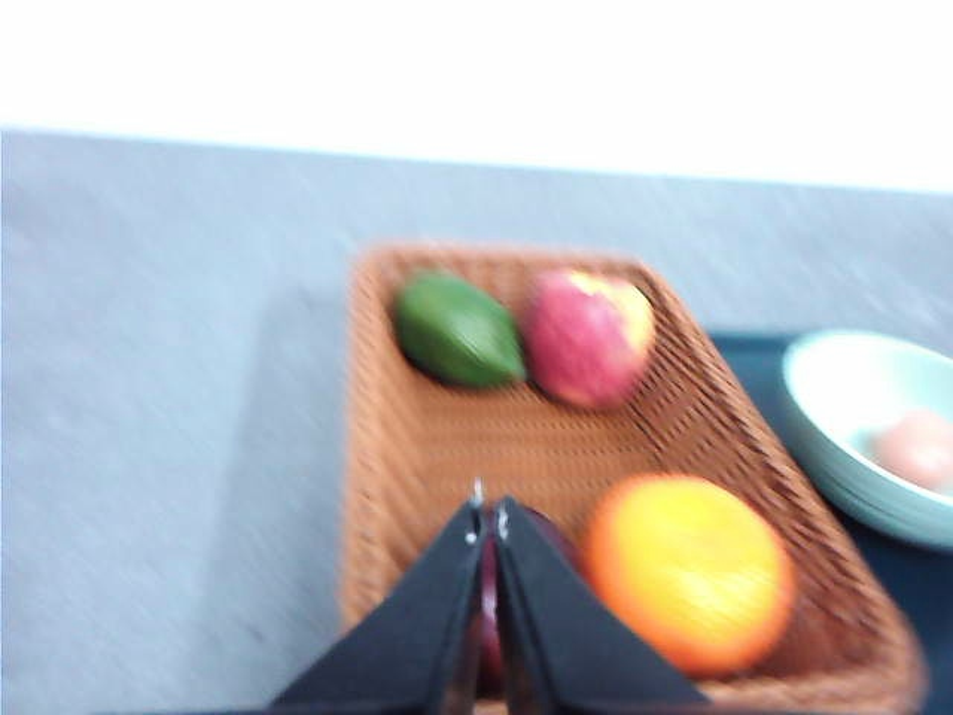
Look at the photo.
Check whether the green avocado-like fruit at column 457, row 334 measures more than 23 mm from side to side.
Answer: Yes.
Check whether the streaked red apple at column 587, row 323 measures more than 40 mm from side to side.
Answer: Yes.
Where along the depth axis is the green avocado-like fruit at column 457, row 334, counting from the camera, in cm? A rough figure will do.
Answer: I'd say 37 cm.
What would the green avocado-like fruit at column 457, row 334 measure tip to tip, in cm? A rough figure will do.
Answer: 8 cm.
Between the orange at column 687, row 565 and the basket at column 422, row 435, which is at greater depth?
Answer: The basket, by depth.
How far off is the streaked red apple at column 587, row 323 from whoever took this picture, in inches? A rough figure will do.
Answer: Somewhere near 14 in.
